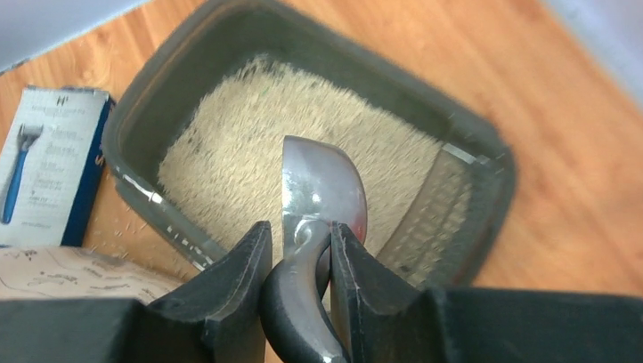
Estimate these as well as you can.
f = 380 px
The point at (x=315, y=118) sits 43.4 cm from the camera.
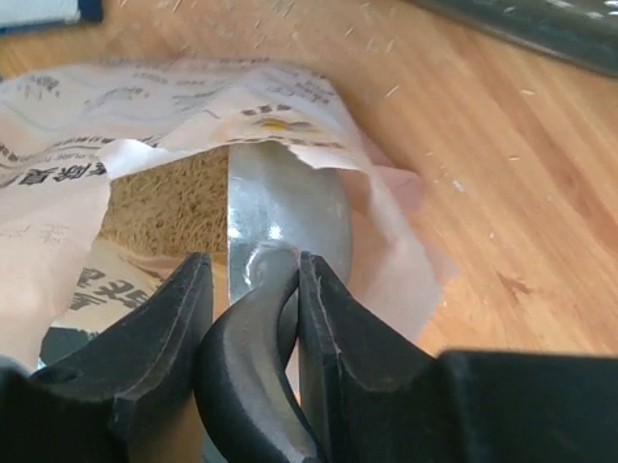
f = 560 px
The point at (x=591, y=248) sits 36.5 cm from the camera.
